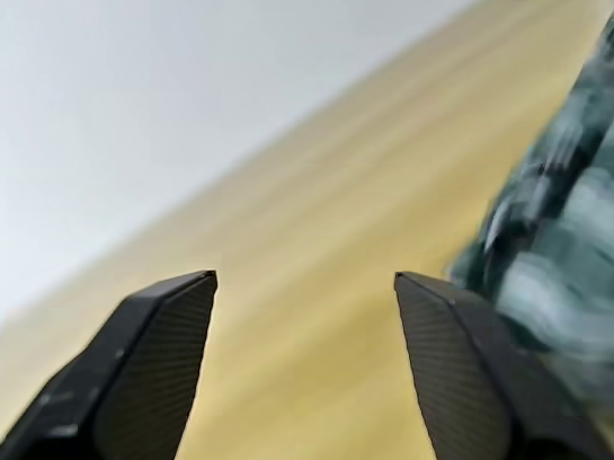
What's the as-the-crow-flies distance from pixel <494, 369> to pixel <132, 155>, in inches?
24.8 inches
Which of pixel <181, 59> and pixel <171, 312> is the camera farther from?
pixel <181, 59>
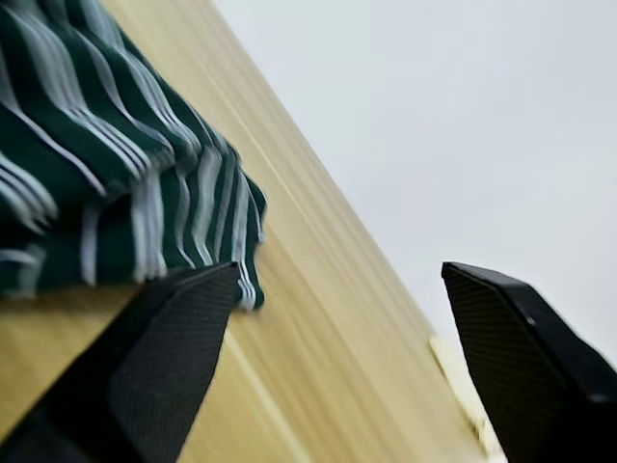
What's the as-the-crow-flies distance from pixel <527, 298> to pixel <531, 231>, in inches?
27.5 inches
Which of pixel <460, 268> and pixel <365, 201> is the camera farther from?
pixel <365, 201>
